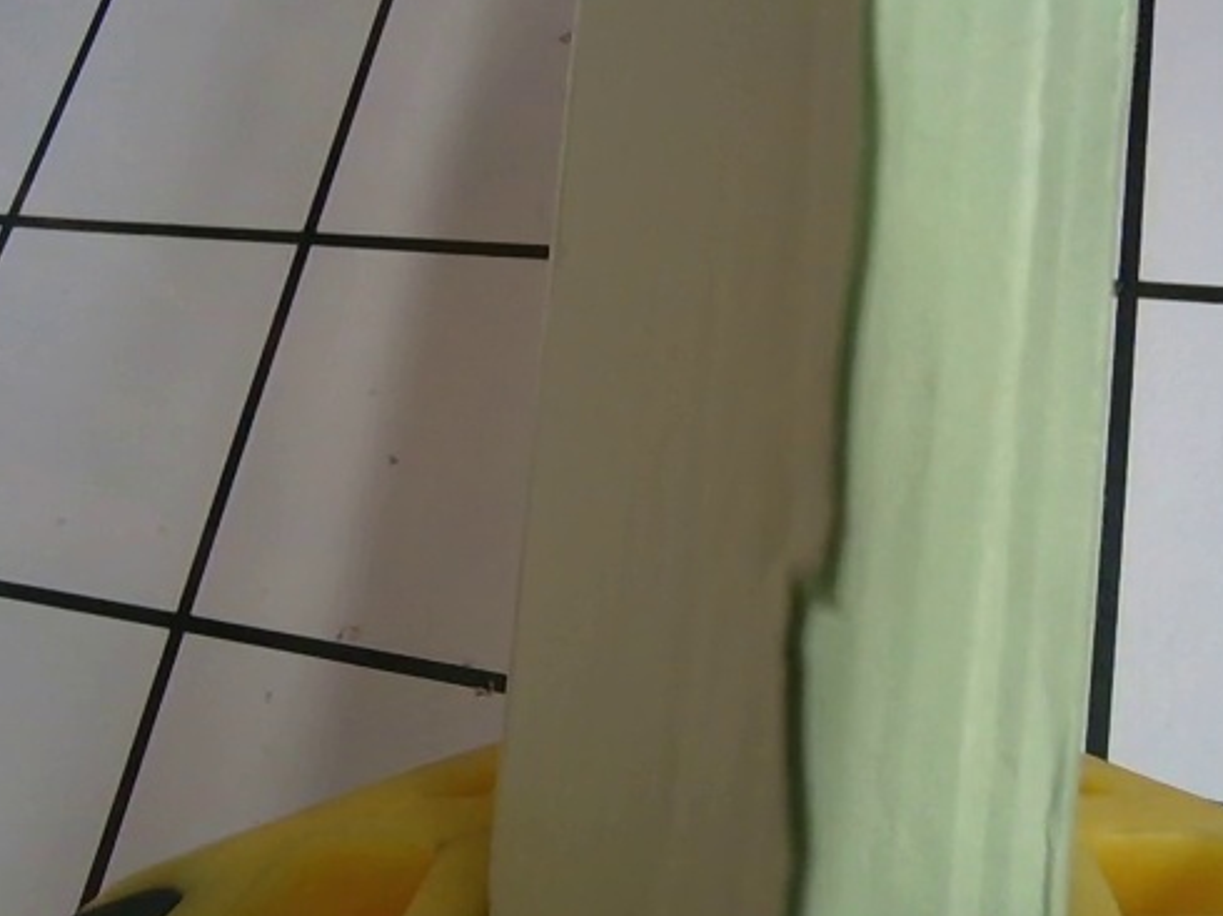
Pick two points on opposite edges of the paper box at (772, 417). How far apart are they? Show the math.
True size ≈ 3.7 cm
Endpoints: (542, 396), (1101, 449)
Size in the image = √((1101 − 542)² + (449 − 396)²) = 562 px
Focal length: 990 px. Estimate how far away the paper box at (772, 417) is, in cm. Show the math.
Depth = focal length × true size ÷ size in the image = 990 × 3.7 ÷ 562 = 6.5 cm
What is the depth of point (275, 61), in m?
0.278
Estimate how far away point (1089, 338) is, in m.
0.065
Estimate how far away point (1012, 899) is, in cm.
6.2
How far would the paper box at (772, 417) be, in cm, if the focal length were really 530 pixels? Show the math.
Depth = focal length × true size ÷ size in the image = 530 × 3.7 ÷ 562 = 3.5 cm
